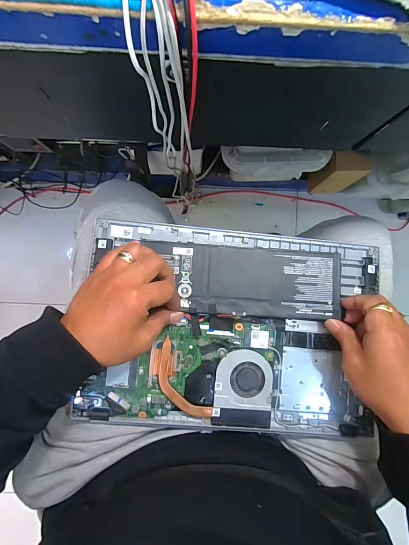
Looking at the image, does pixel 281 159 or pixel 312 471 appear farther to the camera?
pixel 281 159

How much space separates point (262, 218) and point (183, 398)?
764 millimetres

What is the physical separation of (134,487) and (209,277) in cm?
23.1

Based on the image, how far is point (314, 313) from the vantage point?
0.38m

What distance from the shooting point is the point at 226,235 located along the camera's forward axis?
38.9 centimetres

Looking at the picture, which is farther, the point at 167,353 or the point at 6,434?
the point at 167,353

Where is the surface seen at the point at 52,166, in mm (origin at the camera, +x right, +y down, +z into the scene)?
(-432, -302, 877)

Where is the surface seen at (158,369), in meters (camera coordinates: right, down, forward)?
(-0.055, 0.116, 0.367)

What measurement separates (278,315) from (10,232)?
104.0 cm

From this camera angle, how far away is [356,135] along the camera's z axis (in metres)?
0.40

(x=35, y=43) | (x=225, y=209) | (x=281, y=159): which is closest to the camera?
(x=35, y=43)

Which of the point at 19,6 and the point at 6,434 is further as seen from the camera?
the point at 6,434

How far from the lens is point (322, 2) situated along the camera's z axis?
0.704 feet

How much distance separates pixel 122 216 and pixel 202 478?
0.31 m

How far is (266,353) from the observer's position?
0.38 metres

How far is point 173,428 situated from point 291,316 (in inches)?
7.80

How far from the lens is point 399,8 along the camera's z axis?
21.2 centimetres

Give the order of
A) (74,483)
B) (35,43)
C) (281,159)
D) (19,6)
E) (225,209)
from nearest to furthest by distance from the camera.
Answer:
1. (19,6)
2. (35,43)
3. (74,483)
4. (281,159)
5. (225,209)

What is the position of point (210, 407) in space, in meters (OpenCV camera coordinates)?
(0.007, 0.161, 0.367)

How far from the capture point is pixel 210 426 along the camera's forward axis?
1.206 ft

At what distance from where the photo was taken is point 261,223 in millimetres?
1021

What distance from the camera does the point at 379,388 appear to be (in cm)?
31.0

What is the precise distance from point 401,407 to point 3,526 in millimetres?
991
